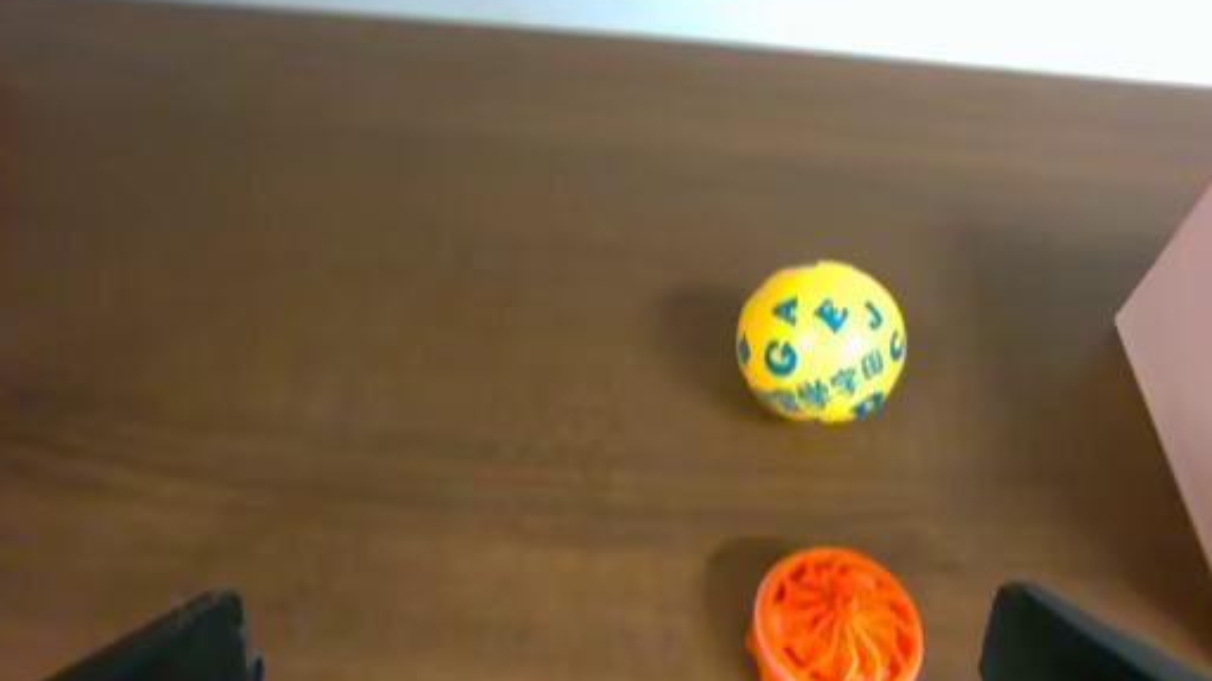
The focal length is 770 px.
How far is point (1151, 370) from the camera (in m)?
0.343
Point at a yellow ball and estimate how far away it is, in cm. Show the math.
Position in the image: (822, 341)
Endpoints: (737, 341), (905, 341)
Span in the image = 905 − 737 = 168 px
Physical span ≈ 6.3 cm
Depth = focal length × physical span / span in the image = 770 × 6.3 / 168 = 28.9 cm
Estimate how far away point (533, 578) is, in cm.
27.1
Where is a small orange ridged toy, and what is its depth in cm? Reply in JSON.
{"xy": [839, 637], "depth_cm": 23.8}
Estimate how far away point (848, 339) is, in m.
0.277
